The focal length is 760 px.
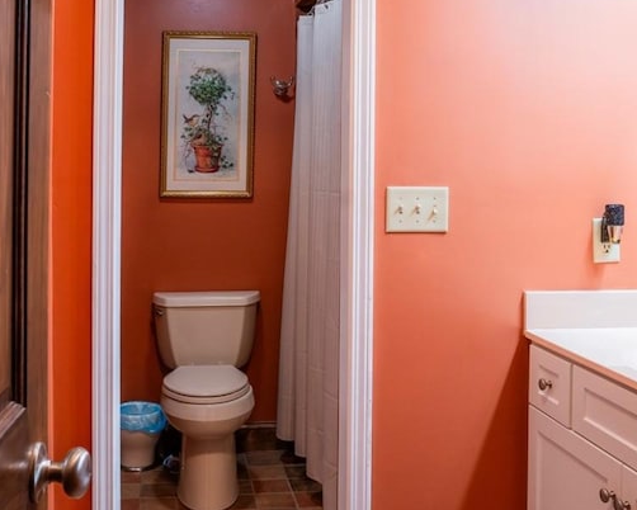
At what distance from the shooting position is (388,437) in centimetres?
206

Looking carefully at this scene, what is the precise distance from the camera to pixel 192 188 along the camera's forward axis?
11.5 ft

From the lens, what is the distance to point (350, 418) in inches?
79.5

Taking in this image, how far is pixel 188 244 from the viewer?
354 cm

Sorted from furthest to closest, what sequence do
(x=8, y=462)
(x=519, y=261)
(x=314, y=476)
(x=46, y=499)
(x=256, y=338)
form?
(x=256, y=338)
(x=314, y=476)
(x=519, y=261)
(x=46, y=499)
(x=8, y=462)

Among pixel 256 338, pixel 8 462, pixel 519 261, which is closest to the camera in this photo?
pixel 8 462

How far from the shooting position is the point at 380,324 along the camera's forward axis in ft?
6.66

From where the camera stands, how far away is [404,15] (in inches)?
78.6

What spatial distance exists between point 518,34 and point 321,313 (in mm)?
1362

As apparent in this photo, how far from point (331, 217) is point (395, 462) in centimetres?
105

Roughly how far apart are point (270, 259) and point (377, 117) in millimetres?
1700

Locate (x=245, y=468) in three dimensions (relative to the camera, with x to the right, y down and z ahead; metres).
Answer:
(-0.32, 0.93, 3.38)

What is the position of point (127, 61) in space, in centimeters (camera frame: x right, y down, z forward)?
(-86, -87, 344)

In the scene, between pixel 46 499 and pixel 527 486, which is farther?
pixel 527 486

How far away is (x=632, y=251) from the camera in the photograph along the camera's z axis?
214 centimetres

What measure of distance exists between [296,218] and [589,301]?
1.50 m

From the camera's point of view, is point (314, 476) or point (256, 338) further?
point (256, 338)

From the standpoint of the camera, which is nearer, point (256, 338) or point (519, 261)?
point (519, 261)

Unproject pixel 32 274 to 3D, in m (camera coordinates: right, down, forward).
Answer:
(-0.31, 0.02, 0.85)

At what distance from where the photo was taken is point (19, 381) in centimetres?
83

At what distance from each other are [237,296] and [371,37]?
172 centimetres

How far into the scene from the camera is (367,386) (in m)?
2.02

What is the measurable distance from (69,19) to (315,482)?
2152 millimetres
